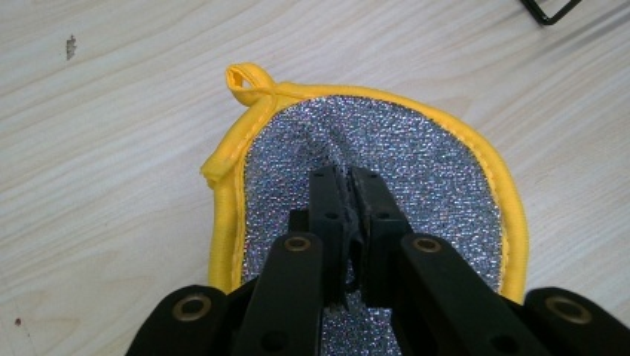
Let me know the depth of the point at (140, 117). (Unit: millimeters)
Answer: 181 mm
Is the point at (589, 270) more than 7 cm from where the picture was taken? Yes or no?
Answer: Yes
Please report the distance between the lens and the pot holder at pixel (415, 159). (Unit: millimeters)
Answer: 147 mm
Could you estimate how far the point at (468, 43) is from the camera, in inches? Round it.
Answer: 8 in
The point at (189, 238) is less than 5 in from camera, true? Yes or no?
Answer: No
